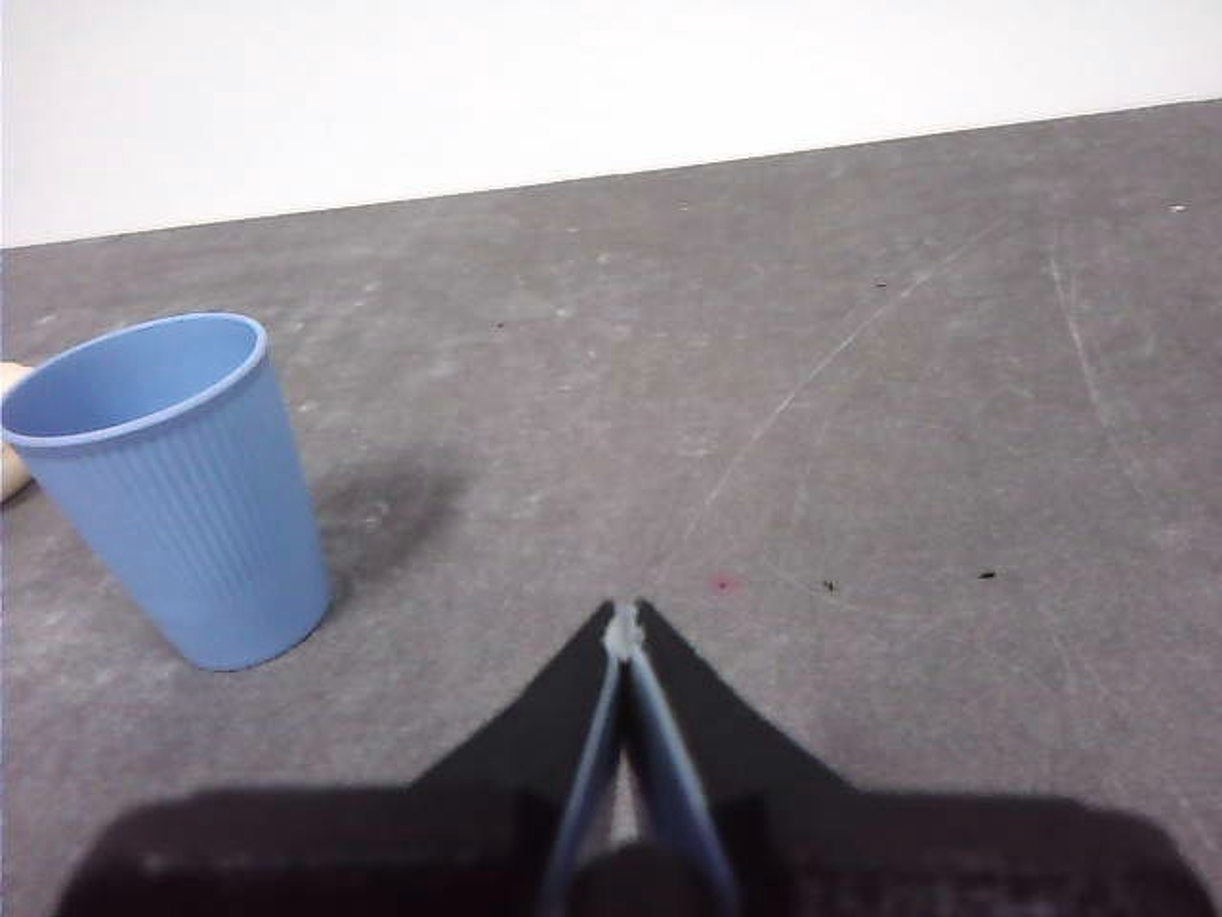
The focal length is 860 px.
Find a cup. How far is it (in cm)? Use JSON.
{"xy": [155, 430], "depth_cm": 24.3}
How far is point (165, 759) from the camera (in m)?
0.275
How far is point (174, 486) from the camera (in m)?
0.255
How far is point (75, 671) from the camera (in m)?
0.315
